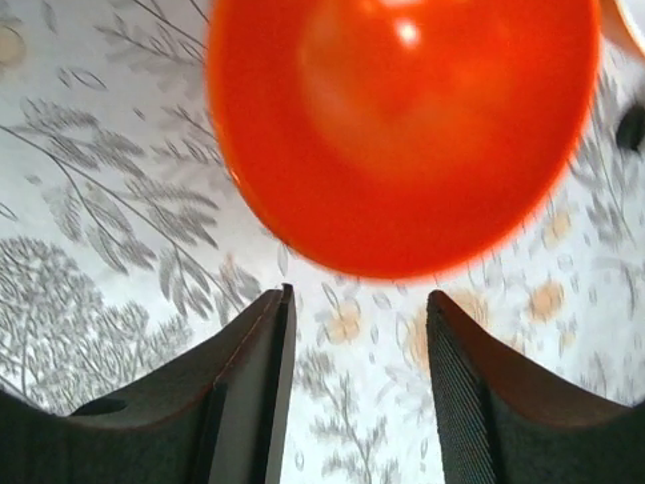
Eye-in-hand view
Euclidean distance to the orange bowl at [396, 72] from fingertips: 67mm
